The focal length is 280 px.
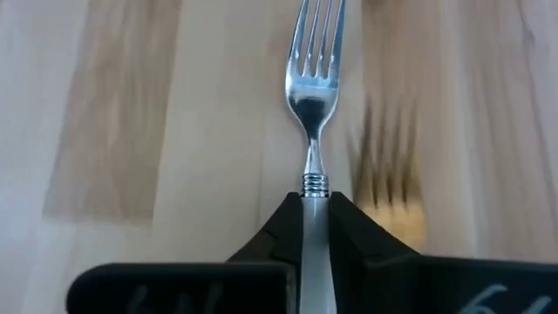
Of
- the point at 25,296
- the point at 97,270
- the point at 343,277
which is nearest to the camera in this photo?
the point at 97,270

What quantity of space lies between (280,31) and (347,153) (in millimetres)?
68

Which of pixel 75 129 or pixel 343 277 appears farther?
pixel 75 129

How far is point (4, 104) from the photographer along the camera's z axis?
13.4cm

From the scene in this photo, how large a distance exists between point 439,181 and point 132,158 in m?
0.135

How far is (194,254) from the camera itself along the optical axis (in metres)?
0.116

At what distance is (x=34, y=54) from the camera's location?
0.459 feet

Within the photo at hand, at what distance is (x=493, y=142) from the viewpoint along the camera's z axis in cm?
12.4

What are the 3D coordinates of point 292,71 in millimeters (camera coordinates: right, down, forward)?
(4, -40, 132)

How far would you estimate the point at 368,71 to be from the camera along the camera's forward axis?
133mm

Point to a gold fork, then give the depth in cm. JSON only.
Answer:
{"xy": [392, 187], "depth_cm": 12.0}

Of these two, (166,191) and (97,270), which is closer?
(97,270)

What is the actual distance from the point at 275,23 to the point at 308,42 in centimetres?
2.0

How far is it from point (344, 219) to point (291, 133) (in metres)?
0.056

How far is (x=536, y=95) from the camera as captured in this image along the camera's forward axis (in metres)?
0.129

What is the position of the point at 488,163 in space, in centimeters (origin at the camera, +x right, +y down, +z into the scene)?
(8.9, 0.3, 12.2)

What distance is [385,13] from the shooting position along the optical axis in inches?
5.53

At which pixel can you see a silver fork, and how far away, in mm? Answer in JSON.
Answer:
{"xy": [314, 96], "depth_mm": 128}

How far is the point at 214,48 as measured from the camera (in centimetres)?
13.8
